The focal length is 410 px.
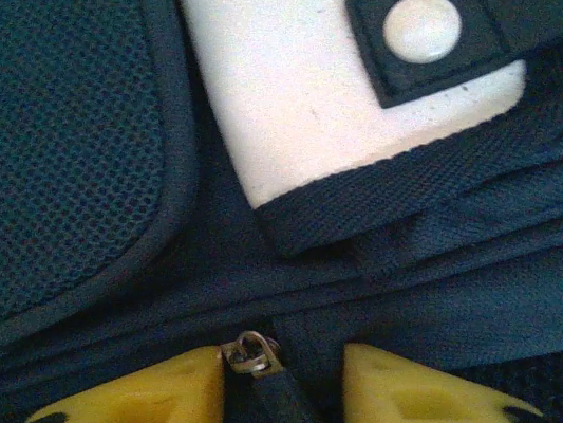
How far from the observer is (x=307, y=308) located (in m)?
0.088

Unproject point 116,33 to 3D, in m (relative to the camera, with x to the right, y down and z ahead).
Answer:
(-0.034, -0.037, 0.085)

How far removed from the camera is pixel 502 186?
7.7cm

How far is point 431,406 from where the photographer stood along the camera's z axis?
0.071 m

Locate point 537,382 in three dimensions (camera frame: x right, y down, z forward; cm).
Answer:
(5.5, 3.6, 8.7)

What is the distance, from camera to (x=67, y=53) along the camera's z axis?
0.085 m

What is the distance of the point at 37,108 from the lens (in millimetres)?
83

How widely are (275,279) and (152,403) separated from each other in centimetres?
3.3

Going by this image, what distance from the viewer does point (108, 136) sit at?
0.270 feet

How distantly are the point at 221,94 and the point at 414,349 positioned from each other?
0.067 m

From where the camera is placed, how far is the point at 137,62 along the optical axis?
0.084 meters

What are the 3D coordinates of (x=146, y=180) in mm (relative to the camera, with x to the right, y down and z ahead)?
(-26, -6, 80)

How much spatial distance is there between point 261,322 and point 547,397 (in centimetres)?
6.2

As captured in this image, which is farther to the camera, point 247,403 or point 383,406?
point 247,403

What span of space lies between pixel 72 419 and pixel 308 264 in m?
0.050

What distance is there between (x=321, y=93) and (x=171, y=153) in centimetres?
3.2

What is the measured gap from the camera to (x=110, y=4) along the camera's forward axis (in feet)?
0.282

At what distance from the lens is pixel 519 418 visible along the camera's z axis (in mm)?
60

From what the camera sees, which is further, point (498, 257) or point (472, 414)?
point (498, 257)
